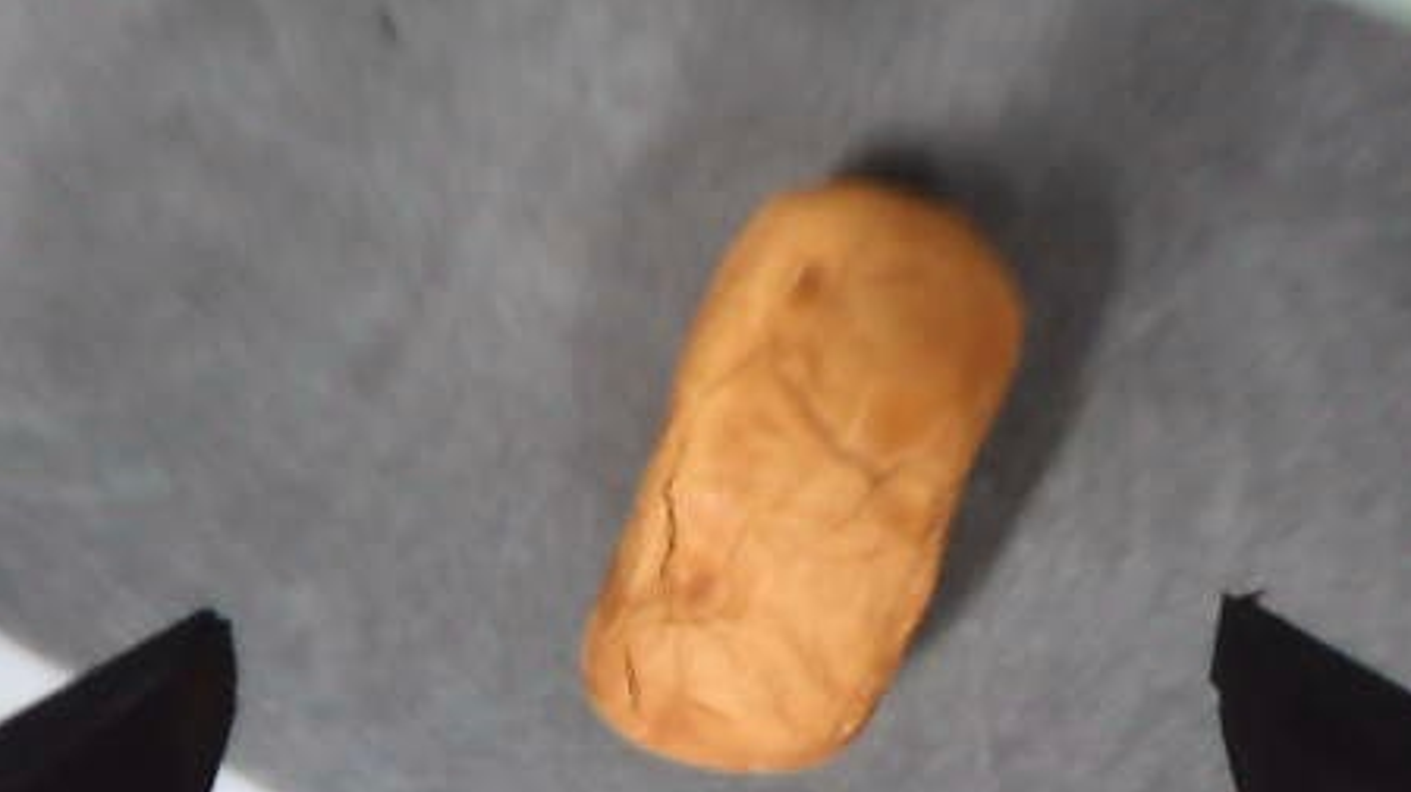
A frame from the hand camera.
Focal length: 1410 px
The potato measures 4.3 cm across.
